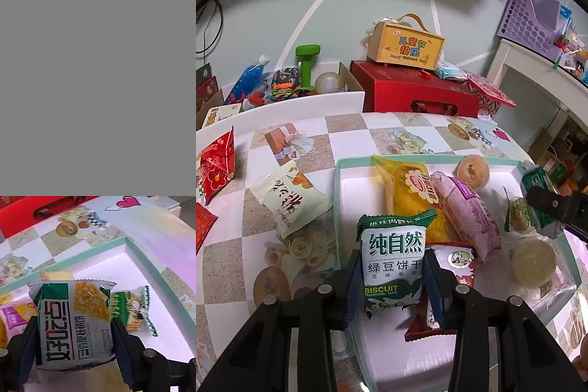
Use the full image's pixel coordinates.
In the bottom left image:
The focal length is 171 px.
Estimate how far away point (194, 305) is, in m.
0.164
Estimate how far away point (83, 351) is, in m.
0.096
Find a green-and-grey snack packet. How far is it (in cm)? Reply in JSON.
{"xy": [73, 327], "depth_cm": 10.5}
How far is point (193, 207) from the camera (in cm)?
100.2
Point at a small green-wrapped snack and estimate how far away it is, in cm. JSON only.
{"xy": [131, 310], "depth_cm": 17.0}
